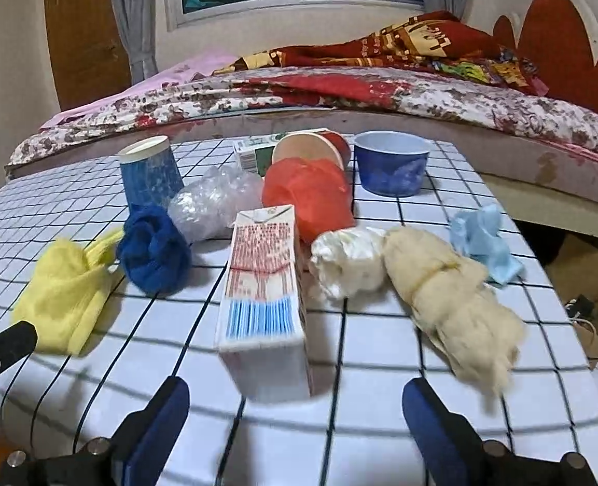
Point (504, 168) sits 551 millimeters from the camera.
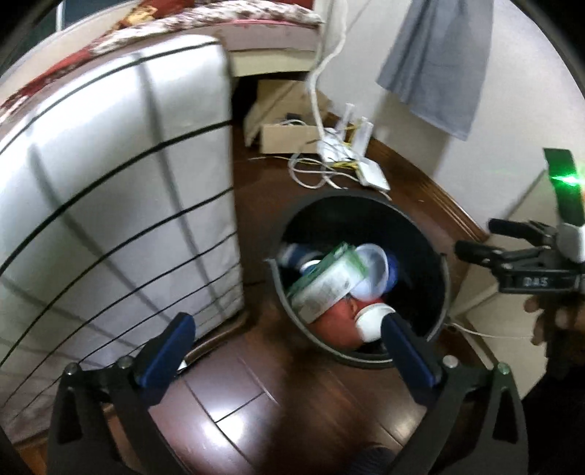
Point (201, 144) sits 81 millimeters from the camera.
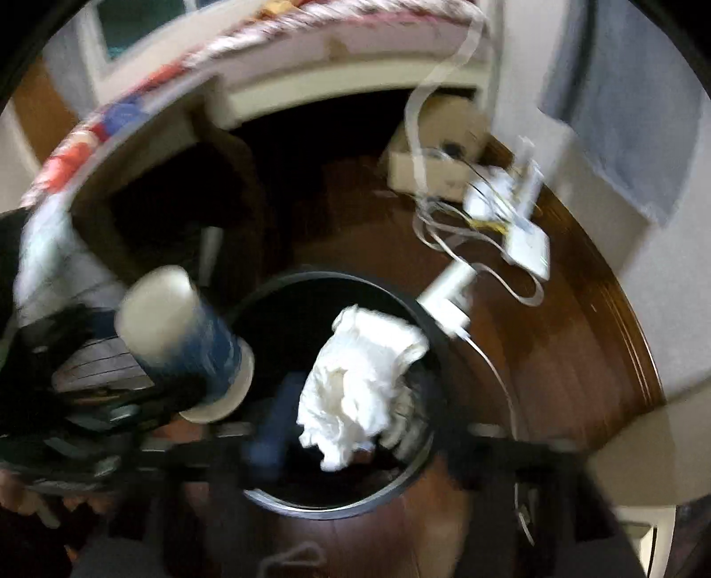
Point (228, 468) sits 66 millimeters from the camera.
